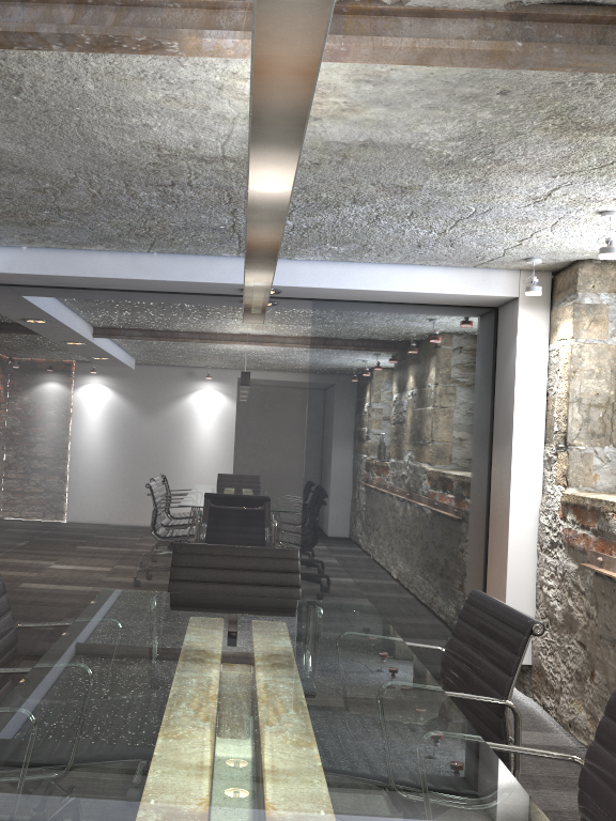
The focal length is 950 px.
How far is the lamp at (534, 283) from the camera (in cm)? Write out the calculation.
Edges: (533, 257), (533, 296)
Physical span ≈ 18.6 cm
Span in the image = 296 - 257 = 39 px
Depth = focal length * physical span / span in the image = 950 * 18.6 / 39 = 453.1 cm
